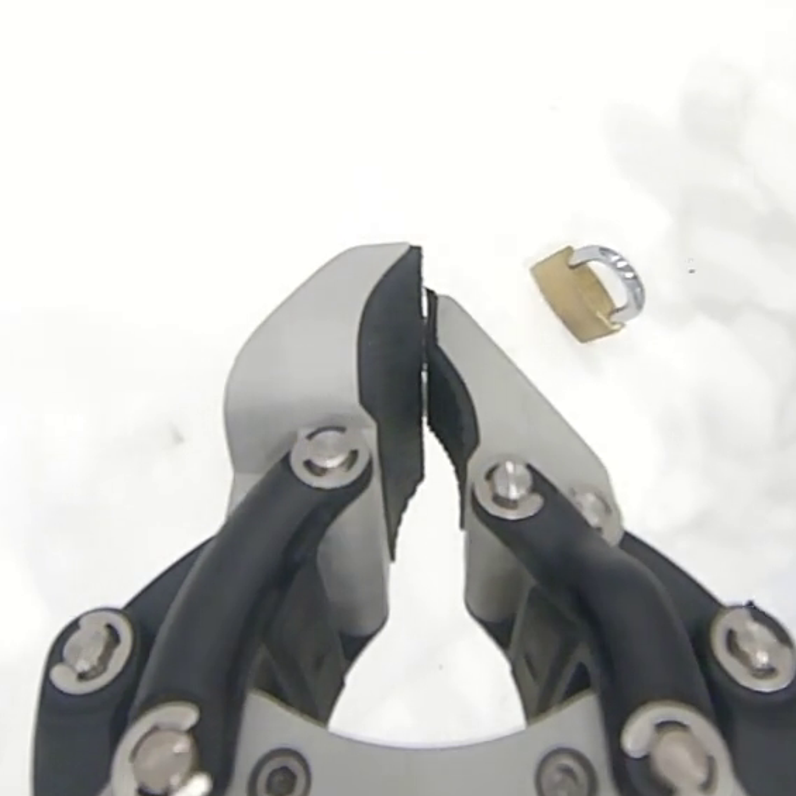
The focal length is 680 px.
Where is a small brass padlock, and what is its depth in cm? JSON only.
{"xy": [589, 288], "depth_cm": 31.9}
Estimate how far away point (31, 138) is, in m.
0.28
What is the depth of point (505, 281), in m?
0.33
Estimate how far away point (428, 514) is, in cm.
30.6
